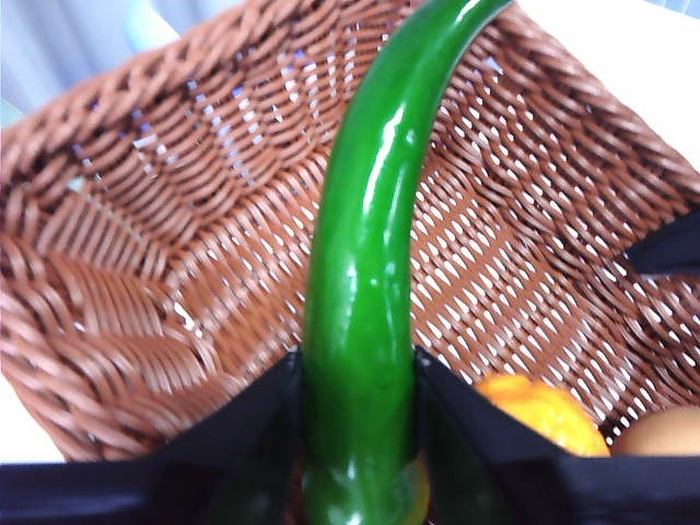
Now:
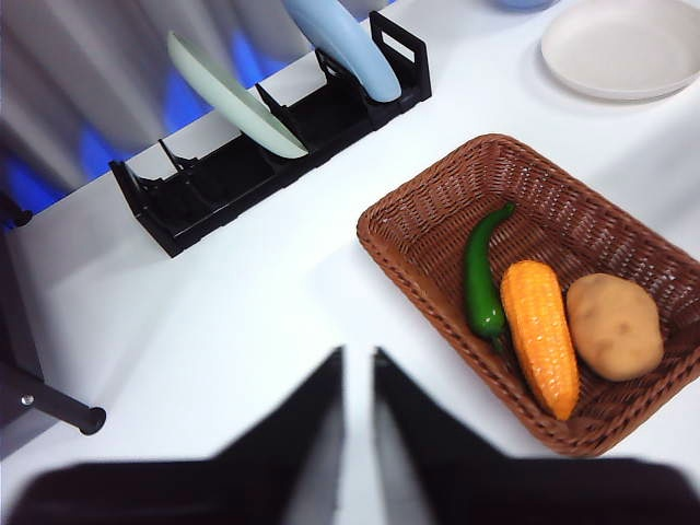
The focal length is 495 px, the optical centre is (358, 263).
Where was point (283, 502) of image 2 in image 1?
on the gripper
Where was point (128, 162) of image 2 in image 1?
out of view
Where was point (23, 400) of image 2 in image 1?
out of view
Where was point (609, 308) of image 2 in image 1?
out of view
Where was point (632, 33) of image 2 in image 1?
hidden
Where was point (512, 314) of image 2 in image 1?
out of view
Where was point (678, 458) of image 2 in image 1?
out of view
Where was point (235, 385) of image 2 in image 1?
out of view
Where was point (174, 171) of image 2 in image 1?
out of view
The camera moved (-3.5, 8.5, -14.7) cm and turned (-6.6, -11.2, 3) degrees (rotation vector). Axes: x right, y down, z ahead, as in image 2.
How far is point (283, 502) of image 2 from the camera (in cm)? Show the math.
Match in image 1: it moves with the camera, so can't triangulate
Depth ≈ 6.1 cm
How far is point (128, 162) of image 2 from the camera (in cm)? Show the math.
Match in image 1: out of view, so can't triangulate
Depth ≈ 73.9 cm
